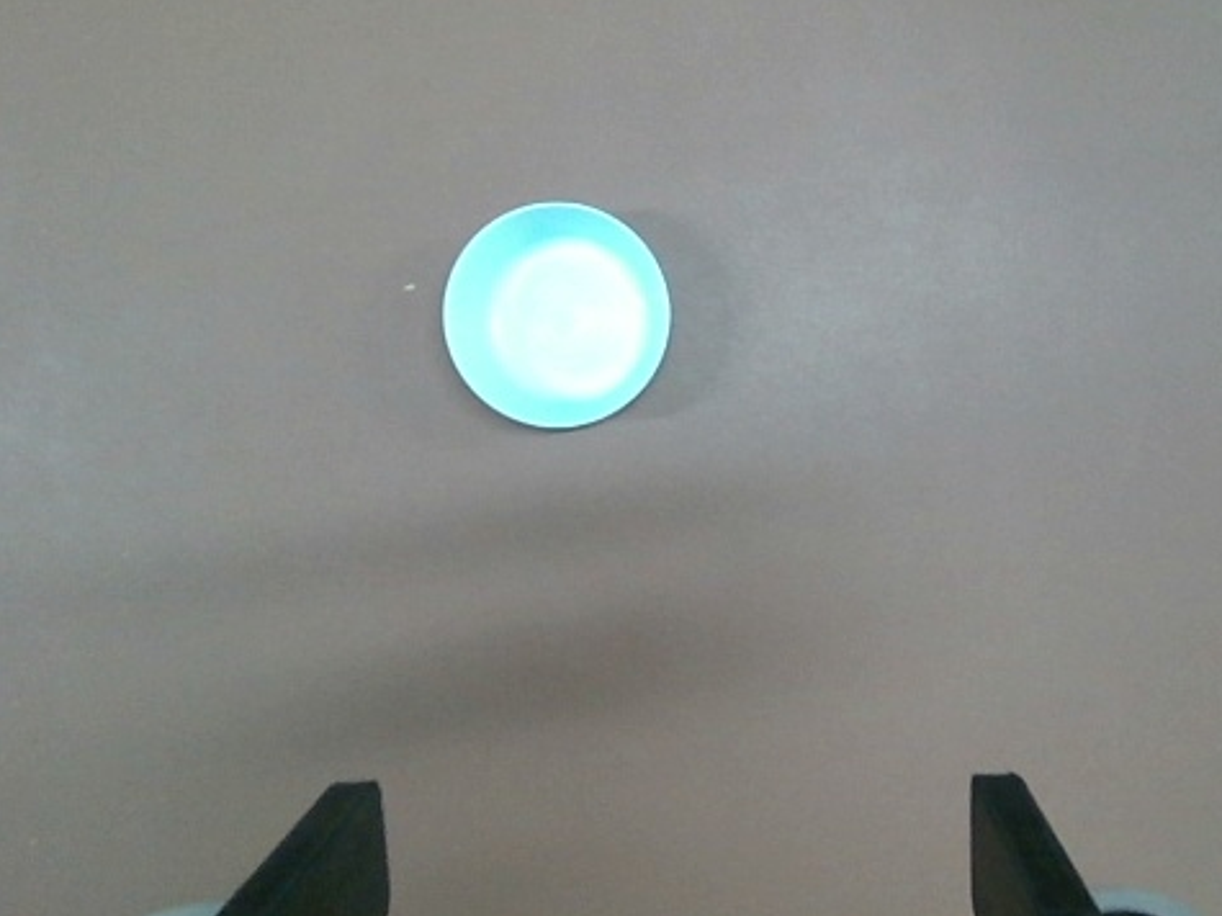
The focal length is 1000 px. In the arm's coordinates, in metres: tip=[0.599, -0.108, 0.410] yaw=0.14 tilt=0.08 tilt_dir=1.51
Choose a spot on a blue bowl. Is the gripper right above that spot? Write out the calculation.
Blue bowl: pixel (559, 294)
Where the gripper would land: (708, 511)
Gap right in the image ≈ -0.083 m
Gap up in the image ≈ 0.127 m
Image right, in the arm's axes = (cos(yaw), sin(yaw)) = (cos(0.14), sin(0.14)) = (0.990, 0.140)
Image up, in the arm's axes = (-sin(yaw), cos(yaw)) = (-0.140, 0.990)
Move = gap right × image right + gap up × image up = -0.083 × (0.990, 0.140) + 0.127 × (-0.140, 0.990) = (-0.100, 0.114) m
Goal = tip + move = (0.599, -0.108) + (-0.100, 0.114) = (0.499, 0.006) m
Distance to move = √((-0.100)² + 0.114²) = 0.152 m
Lined up (within 0.02 m)? 0.152 ≥ 0.02, so no
